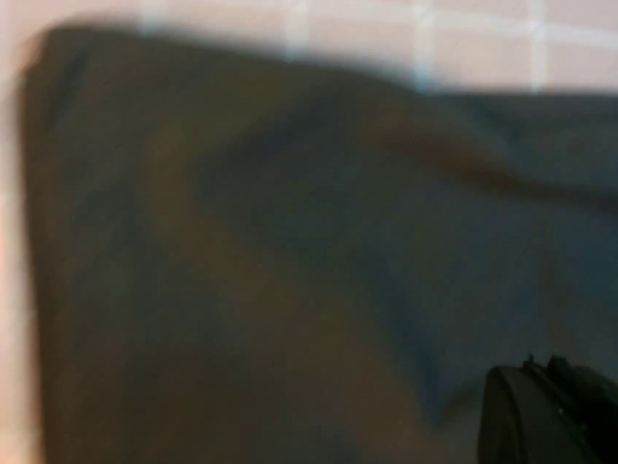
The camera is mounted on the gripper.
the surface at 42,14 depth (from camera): 20.4cm
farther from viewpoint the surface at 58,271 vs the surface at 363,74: the surface at 363,74
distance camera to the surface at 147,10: 21.4cm
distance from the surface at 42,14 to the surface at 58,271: 7.9cm
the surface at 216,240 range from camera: 21.7cm
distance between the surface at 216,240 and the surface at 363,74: 7.9cm
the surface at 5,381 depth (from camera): 19.9cm
